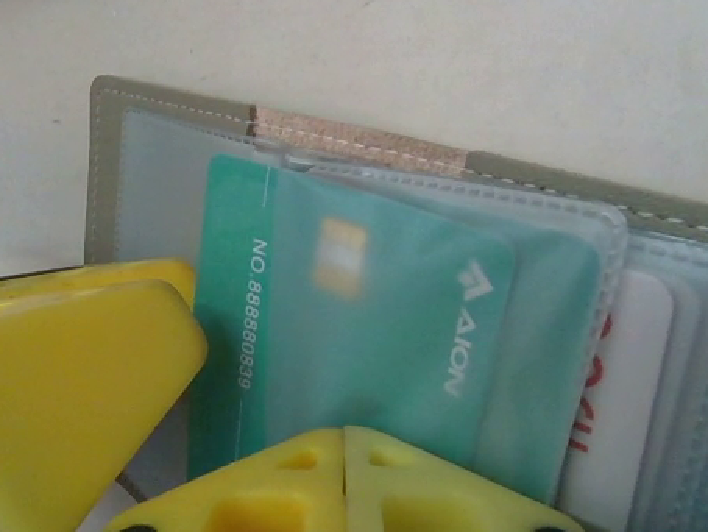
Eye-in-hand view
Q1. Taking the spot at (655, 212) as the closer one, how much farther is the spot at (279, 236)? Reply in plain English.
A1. The spot at (279, 236) is farther from the camera than the spot at (655, 212) by 2.2 cm.

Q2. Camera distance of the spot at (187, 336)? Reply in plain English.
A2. The depth of the spot at (187, 336) is 9.3 cm.

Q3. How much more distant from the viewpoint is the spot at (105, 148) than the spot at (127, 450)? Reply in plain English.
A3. The additional distance from the camera to the spot at (105, 148), beyond the spot at (127, 450), is 7.1 cm.

